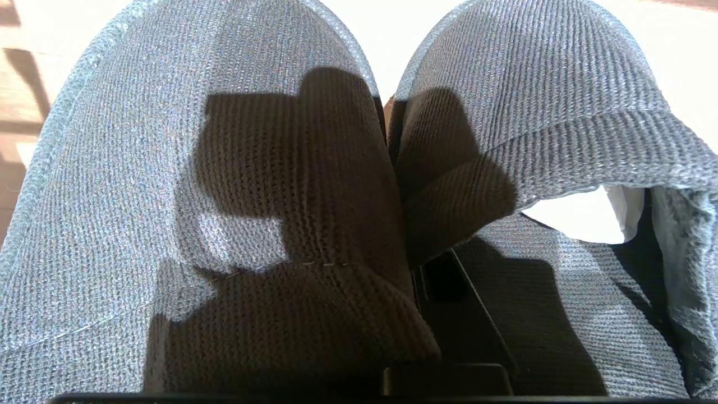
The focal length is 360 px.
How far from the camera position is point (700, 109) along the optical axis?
1.298ft

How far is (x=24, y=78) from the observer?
0.399 m

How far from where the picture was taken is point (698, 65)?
14.88 inches

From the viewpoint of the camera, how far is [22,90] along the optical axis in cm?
40.5

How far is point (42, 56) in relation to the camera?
0.390 m

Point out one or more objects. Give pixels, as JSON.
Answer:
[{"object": "slippers", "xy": [235, 185]}, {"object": "white scrap", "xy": [583, 215]}]

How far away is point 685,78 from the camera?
15.08 inches
